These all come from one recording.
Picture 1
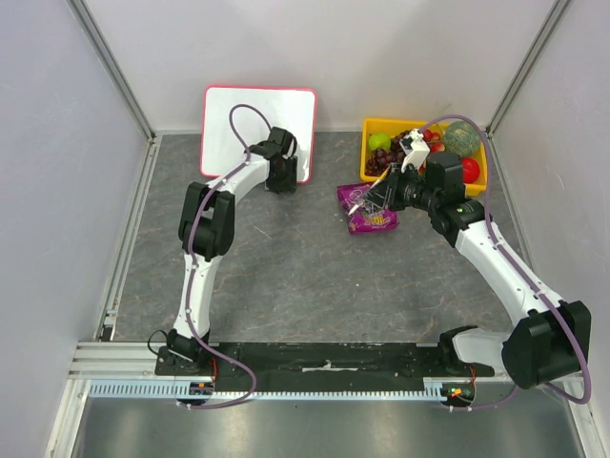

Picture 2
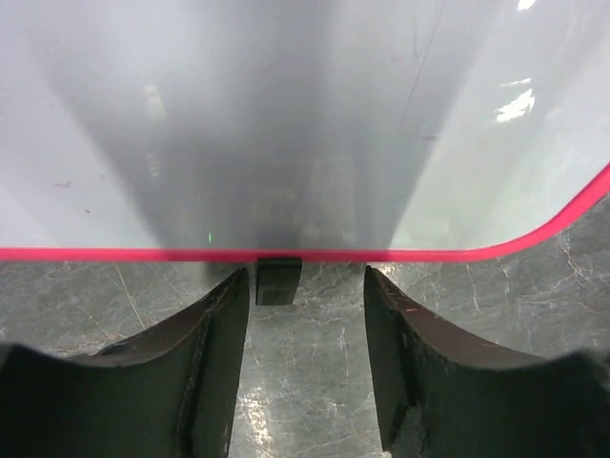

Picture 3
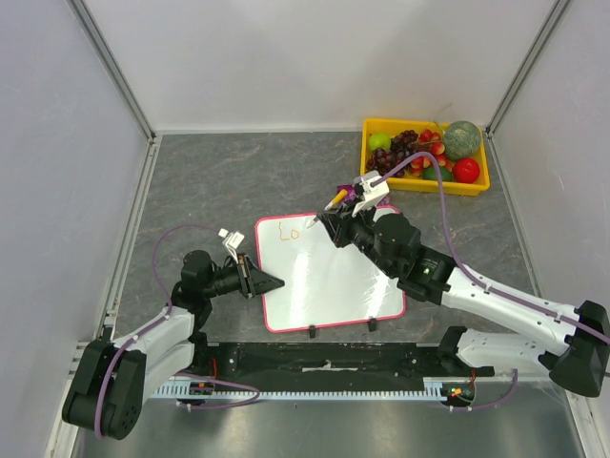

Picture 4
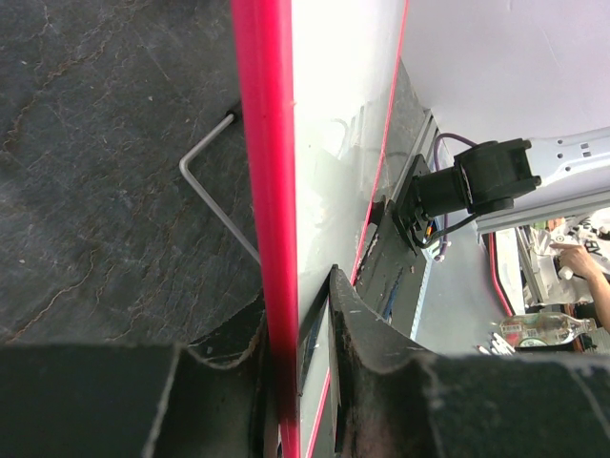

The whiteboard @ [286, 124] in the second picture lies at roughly 3.1 inches from the camera.
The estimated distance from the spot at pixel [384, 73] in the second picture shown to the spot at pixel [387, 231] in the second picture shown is 1.9 inches.
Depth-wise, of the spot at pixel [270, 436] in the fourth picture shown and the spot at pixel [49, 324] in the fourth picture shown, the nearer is the spot at pixel [270, 436] in the fourth picture shown.
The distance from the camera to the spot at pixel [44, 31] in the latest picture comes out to 7.1 inches.
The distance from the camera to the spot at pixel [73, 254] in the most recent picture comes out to 6.6 inches.
